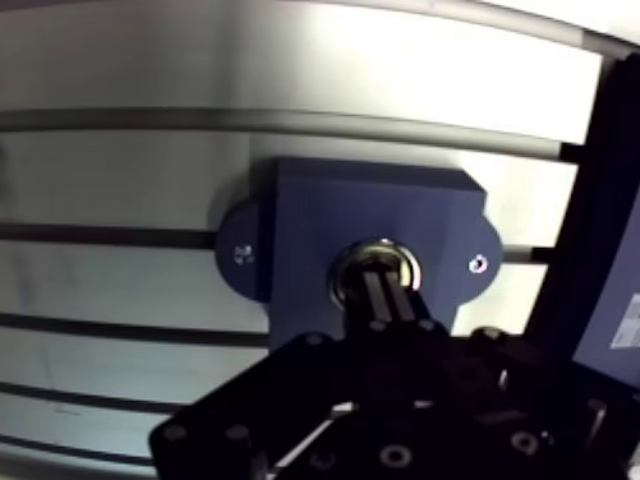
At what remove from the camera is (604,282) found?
0.183 m

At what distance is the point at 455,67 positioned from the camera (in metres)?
0.170

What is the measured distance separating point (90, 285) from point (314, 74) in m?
0.131

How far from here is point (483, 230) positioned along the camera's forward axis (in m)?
0.189

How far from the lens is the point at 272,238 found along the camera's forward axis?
0.182m

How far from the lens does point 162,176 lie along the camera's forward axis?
181 millimetres

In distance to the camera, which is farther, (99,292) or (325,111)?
(99,292)

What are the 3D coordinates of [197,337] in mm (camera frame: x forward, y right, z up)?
(220, -57, -46)

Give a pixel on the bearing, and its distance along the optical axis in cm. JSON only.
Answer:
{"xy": [344, 262], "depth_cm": 17.2}

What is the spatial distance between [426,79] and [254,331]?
0.129 m

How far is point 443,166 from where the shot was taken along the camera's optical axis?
18.9 centimetres

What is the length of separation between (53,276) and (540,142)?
0.223 meters

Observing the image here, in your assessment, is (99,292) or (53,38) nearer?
(53,38)

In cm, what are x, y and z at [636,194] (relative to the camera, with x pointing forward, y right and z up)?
(16.5, 12.6, 1.8)

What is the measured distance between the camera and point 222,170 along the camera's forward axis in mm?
182

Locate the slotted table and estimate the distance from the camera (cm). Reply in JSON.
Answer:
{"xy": [73, 179], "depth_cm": 17.7}

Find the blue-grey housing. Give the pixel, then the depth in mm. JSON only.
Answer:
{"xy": [303, 217], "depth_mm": 166}

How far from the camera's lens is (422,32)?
6.43 inches

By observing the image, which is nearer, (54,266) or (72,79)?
(72,79)
